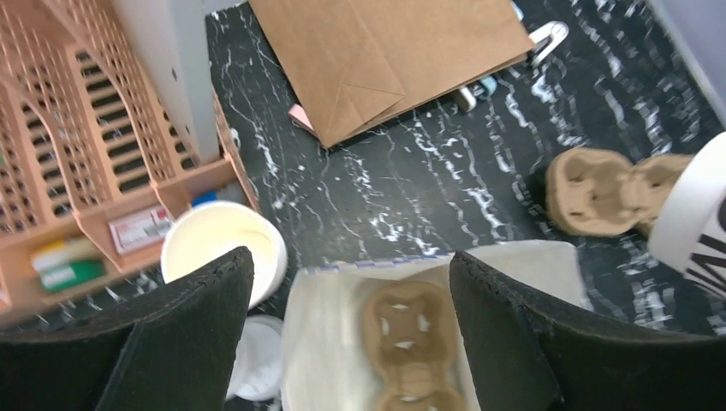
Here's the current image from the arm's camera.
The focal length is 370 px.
1. What's the approach-axis offset to the open lidless white cup located at column 197, row 238 from the fingertips? Tell me briefly.
0.082 m or so.
2. Say how far the tool tip is from the brown pulp tray located at column 412, row 334. Tell me briefly.
About 0.336 m.
3. Is the flat brown bag located at column 385, row 51 at a distance of less than 0.2 m from the tips of the gripper fingers?
No
4. In which lateral direction, left or right, does the open lidless white cup located at column 197, row 238 sit relative to the gripper? Answer in a sentence.
For the open lidless white cup located at column 197, row 238, it's left.
